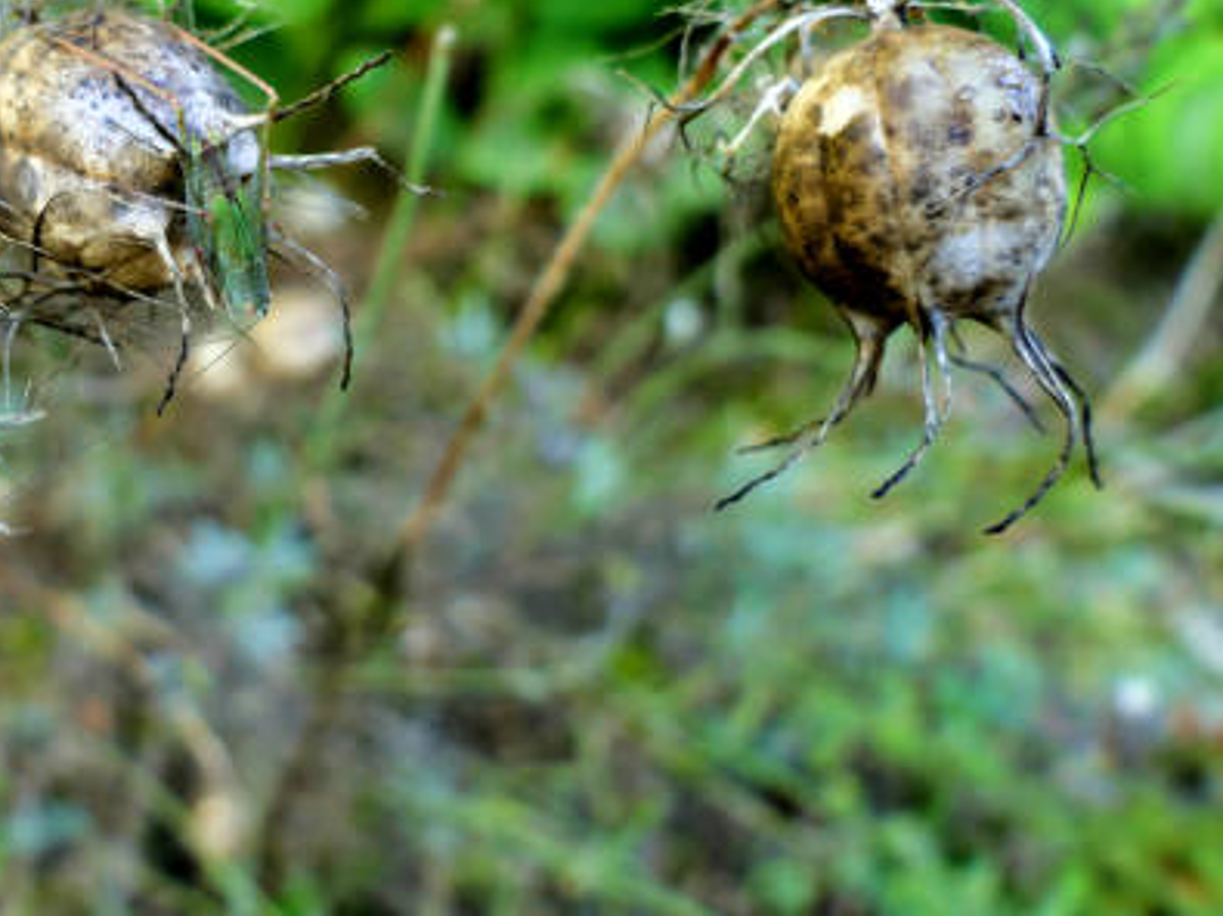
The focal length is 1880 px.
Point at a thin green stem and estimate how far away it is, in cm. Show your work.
Position in the image: (388, 249)
Edge pixels: (314, 475), (450, 26)
Size in the image = √((450 - 314)² + (475 - 26)²) = 469 px
True size ≈ 5.0 cm
Depth = focal length · true size / size in the image = 1880 · 5.0 / 469 = 20.0 cm
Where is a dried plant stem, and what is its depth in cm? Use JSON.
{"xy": [577, 249], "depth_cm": 16.5}
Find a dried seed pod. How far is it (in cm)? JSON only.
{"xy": [927, 202], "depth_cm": 12.4}
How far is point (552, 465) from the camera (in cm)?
25.7
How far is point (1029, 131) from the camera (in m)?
0.124
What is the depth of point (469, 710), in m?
0.253
